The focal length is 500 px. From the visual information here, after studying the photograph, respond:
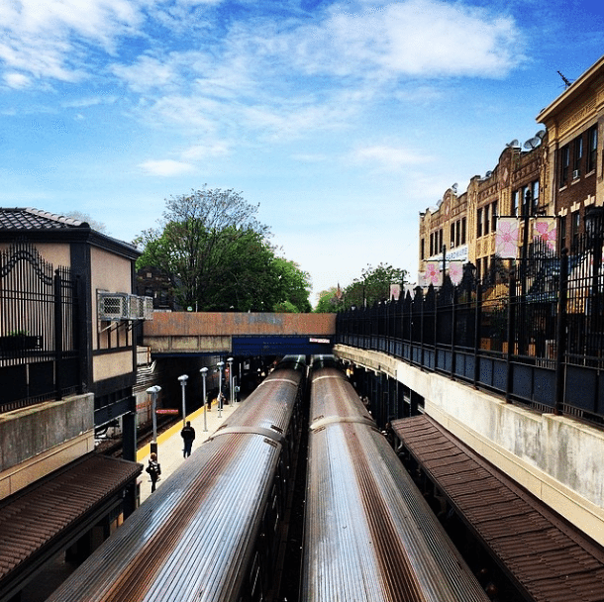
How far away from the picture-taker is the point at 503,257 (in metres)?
15.1

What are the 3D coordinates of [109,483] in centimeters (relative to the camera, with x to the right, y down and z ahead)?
(-386, 366, 995)

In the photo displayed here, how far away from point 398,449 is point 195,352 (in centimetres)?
1963

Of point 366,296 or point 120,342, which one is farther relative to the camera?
point 366,296

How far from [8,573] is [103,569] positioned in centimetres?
171

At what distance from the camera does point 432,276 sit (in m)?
24.4

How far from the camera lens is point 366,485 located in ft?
26.8

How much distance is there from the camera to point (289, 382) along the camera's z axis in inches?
901

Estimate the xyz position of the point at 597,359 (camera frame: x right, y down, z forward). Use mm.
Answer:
(3372, 672, 5660)

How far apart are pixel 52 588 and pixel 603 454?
1042 cm

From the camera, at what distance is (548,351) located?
25.2ft

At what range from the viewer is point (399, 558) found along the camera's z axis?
5645 millimetres

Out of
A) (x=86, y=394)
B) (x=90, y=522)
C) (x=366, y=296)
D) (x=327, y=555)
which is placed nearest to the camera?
(x=327, y=555)

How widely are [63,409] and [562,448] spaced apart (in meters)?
8.84

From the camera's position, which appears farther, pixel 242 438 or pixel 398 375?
pixel 398 375

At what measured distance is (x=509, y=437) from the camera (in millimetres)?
8016

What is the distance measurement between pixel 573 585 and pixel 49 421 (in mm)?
8596

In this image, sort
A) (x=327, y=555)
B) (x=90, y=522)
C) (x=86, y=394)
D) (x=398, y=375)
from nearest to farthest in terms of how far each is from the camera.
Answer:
(x=327, y=555) < (x=90, y=522) < (x=86, y=394) < (x=398, y=375)

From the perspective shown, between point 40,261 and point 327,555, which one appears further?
point 40,261

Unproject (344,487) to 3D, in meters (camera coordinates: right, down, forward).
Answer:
(0.69, 3.06, 8.13)

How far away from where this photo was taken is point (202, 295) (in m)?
51.4

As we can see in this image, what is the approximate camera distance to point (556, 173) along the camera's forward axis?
2289cm

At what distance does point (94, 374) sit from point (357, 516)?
7.64 m
